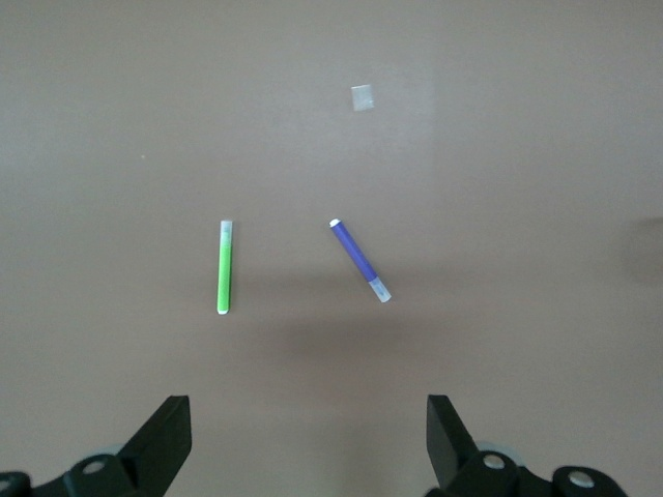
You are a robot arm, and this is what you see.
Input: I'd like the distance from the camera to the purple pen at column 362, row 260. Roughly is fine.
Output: 54 cm
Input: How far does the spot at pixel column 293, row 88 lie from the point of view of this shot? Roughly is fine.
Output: 52 cm
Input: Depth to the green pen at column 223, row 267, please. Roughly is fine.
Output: 56 cm
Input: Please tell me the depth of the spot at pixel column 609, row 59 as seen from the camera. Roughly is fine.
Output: 50 cm
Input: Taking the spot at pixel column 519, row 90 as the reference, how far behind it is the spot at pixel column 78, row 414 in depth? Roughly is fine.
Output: 11 cm
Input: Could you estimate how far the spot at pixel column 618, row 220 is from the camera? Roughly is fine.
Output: 53 cm
